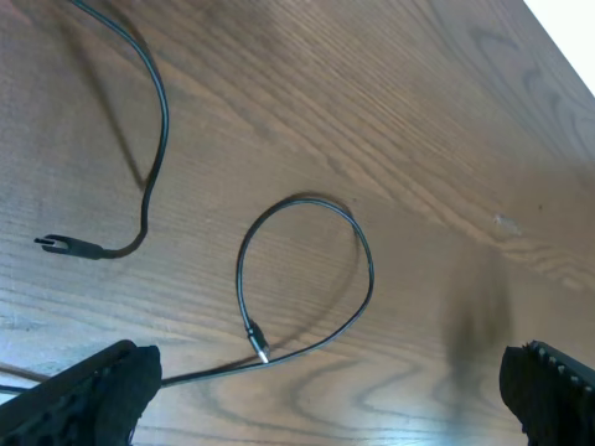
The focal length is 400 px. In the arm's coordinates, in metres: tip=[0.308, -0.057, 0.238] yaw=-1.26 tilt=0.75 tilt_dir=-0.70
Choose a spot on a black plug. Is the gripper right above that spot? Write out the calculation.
Black plug: at (55, 243)
Spot straight below the gripper: (117, 243)
Offset right in the image ~ -0.038 m
Offset up in the image ~ 0.003 m
Image right, in the arm's axes = (cos(yaw), sin(yaw)) = (cos(-1.26), sin(-1.26)) = (0.306, -0.952)
Image up, in the arm's axes = (-sin(yaw), cos(yaw)) = (0.952, 0.306)
Move = offset right * image right + offset up * image up = -0.038 * (0.306, -0.952) + 0.003 * (0.952, 0.306) = (-0.009, 0.037) m
New position = tip + move = (0.308, -0.057) + (-0.009, 0.037) = (0.299, -0.020) m
Length of the move = sqrt((-0.009)**2 + 0.037**2) = 0.038 m
Lined up (within 0.02 m)? 0.038 >= 0.02, so no
